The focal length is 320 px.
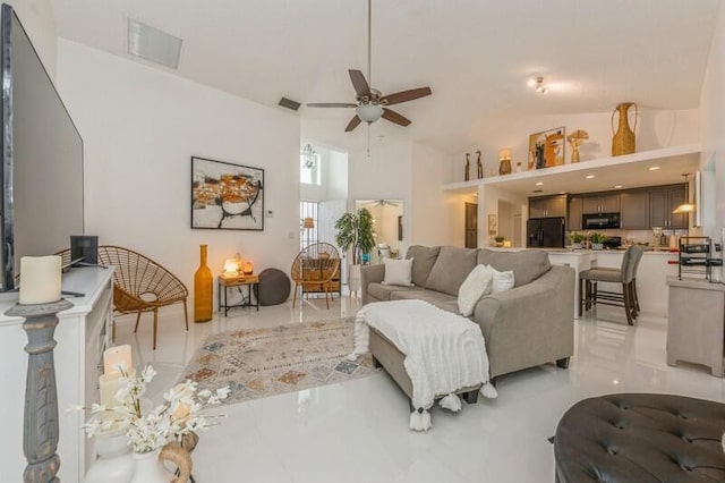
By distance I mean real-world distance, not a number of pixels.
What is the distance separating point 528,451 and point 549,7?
11.6ft

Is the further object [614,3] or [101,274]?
[614,3]

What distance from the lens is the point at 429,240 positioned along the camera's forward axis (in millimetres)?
6863

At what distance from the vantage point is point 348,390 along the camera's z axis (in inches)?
89.5

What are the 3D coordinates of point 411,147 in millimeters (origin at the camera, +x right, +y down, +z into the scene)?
(1014, -1923, 6551)

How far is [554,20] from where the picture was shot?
3043mm

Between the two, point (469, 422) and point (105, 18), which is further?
point (105, 18)

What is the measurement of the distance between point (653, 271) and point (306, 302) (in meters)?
5.40

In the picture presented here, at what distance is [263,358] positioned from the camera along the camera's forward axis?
9.15 feet

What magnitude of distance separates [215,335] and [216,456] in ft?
6.60

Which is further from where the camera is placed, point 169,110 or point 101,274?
point 169,110

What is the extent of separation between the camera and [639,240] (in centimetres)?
658

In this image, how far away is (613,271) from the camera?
14.0 feet

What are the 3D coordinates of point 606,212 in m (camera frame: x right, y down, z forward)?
(5.24, -0.62, 6.83)

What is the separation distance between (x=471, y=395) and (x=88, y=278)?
246 cm

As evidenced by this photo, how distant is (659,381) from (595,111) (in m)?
4.48

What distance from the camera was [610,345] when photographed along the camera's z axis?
10.6 feet

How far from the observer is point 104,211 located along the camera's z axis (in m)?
3.62

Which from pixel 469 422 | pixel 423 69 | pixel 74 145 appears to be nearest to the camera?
pixel 469 422

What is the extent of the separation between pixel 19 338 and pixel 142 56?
3925mm

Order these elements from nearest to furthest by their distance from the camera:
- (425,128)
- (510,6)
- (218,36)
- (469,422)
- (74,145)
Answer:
(469,422), (74,145), (510,6), (218,36), (425,128)

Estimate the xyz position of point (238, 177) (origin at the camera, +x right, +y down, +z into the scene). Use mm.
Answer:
(-1811, -935, 4648)

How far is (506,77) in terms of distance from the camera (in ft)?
14.2
